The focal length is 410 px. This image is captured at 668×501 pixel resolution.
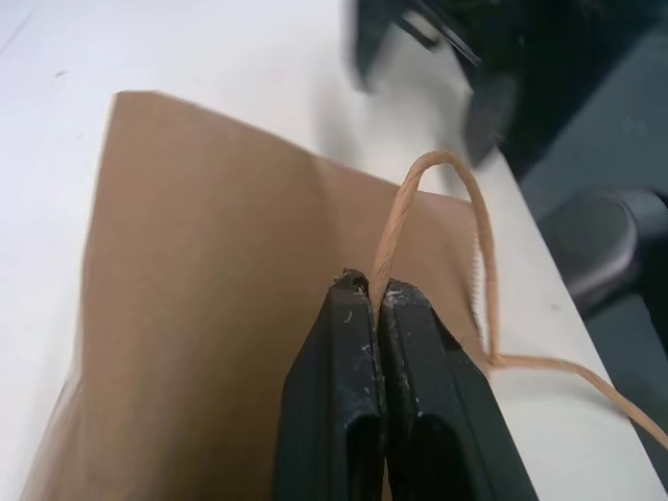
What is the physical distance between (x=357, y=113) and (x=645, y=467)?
230mm

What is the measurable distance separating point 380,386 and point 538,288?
153mm

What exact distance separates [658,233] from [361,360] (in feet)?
1.139

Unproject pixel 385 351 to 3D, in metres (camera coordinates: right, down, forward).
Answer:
(0.009, 0.017, 0.070)

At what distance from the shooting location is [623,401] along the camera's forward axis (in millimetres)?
162

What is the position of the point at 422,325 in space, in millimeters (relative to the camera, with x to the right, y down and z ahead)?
(15, 13, 72)

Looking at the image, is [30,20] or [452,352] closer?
[452,352]

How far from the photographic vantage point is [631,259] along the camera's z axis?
1.036 ft

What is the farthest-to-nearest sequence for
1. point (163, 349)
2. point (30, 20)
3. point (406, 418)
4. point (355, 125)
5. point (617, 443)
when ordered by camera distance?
1. point (30, 20)
2. point (355, 125)
3. point (617, 443)
4. point (163, 349)
5. point (406, 418)

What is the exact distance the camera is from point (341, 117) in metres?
0.267

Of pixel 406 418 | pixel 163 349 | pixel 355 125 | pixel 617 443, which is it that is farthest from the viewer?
pixel 355 125

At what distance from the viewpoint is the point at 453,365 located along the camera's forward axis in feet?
0.217

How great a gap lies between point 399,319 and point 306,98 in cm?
24.1

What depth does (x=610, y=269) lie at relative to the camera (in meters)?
0.326

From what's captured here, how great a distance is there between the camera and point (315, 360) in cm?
6.7

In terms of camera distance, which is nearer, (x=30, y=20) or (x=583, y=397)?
(x=583, y=397)

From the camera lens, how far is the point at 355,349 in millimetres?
65

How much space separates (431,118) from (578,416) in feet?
0.600

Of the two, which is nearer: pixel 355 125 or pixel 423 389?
pixel 423 389

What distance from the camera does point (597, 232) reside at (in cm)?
34.6

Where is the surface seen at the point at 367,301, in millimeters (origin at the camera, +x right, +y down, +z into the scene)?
(6, 9, 78)

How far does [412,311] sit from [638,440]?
144 mm

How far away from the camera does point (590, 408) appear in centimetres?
16.1
